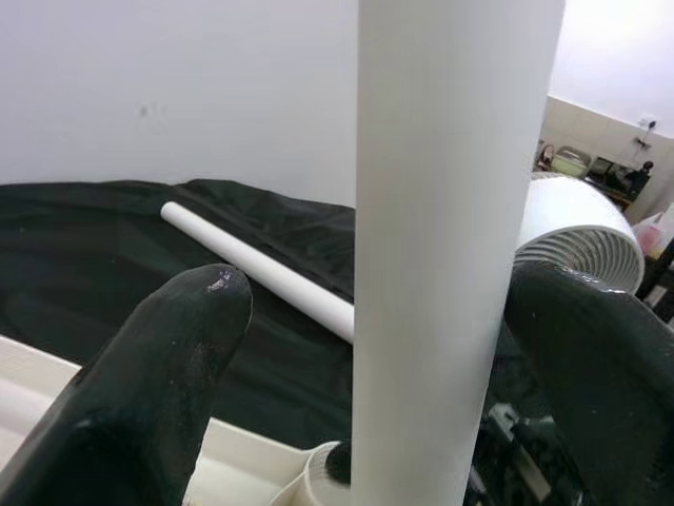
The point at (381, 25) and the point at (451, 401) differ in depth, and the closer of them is the point at (381, 25).
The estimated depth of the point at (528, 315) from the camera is 86 mm.
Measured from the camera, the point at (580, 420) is 75 mm away.
